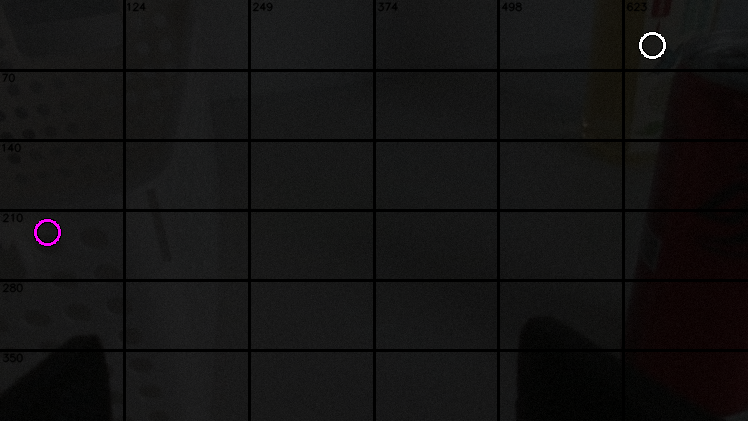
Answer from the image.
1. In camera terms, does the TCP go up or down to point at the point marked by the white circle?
up
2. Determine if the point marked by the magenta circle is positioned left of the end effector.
yes
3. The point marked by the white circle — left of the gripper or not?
no
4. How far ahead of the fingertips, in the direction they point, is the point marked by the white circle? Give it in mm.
316 mm
